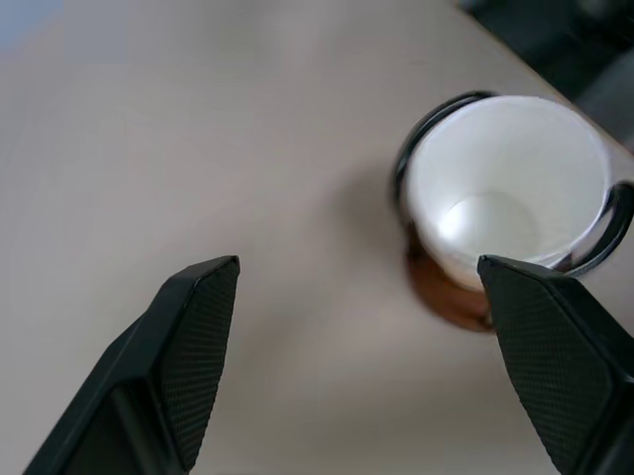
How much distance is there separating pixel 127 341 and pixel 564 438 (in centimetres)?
7.8

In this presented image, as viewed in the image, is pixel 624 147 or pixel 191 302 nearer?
pixel 191 302

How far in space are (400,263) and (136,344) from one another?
0.744 ft

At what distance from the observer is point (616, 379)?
0.057 m

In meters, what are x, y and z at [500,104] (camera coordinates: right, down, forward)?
(0.082, -0.060, 0.172)

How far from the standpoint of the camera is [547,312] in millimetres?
73

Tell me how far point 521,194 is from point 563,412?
0.576ft

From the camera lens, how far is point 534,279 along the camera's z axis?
0.256 ft

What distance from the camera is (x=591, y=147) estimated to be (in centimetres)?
16.5

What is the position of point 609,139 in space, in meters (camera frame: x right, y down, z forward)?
(0.194, -0.067, 0.255)

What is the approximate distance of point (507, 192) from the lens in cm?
22.6

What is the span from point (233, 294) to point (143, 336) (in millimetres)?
38

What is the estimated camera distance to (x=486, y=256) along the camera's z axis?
0.102m

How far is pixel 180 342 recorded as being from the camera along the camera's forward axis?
6.6 centimetres

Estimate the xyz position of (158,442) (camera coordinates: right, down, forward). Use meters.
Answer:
(-0.025, 0.033, 0.062)

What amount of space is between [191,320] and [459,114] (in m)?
0.157

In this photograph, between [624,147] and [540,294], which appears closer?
[540,294]

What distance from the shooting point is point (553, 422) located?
7.2cm

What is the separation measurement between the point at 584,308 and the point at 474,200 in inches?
7.17

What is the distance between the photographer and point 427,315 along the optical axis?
0.258 m
